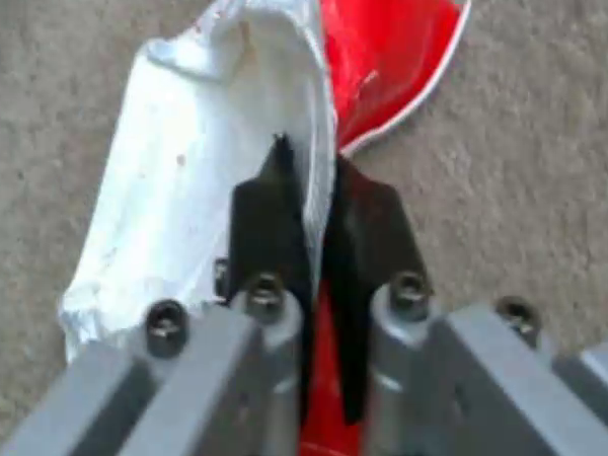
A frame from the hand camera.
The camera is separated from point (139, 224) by 14.6 centimetres.
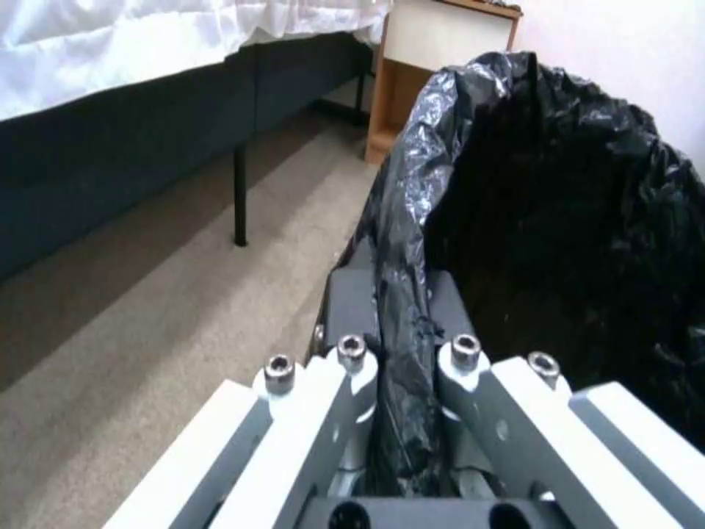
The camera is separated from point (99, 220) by 40.1 centimetres.
